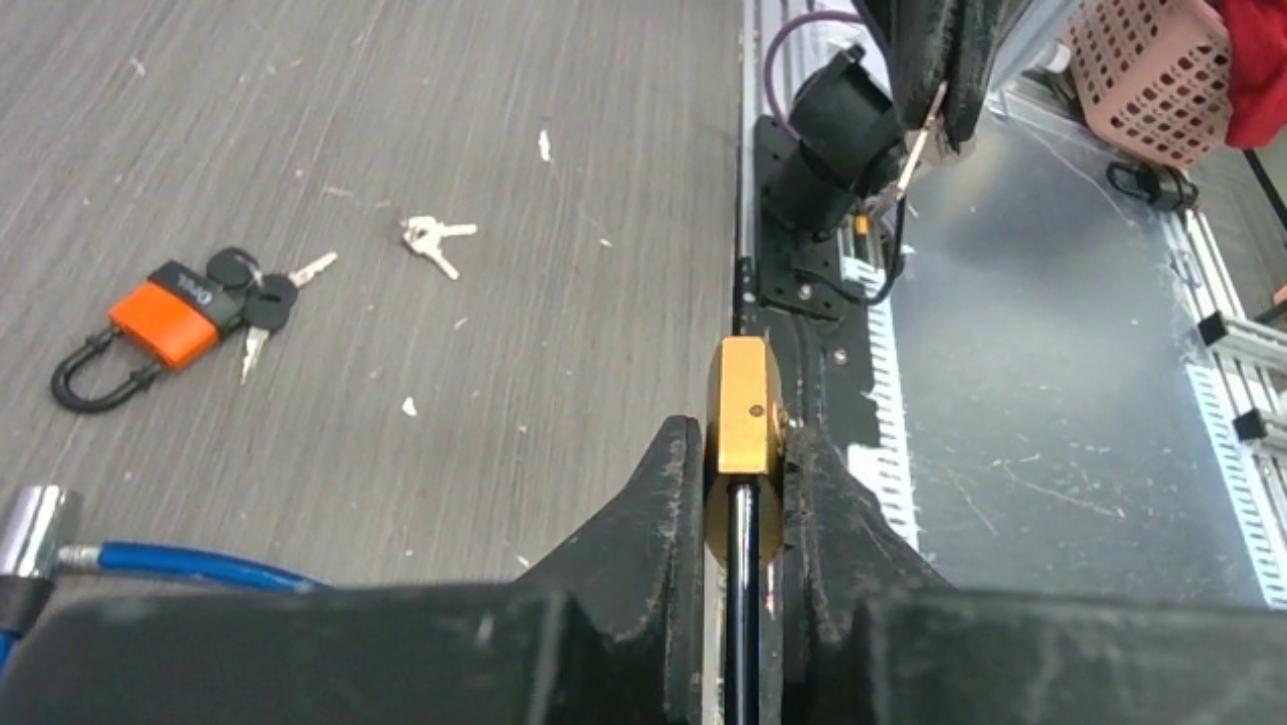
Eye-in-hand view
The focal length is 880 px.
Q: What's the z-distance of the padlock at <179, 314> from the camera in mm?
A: 433
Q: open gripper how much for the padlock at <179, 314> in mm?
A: 38
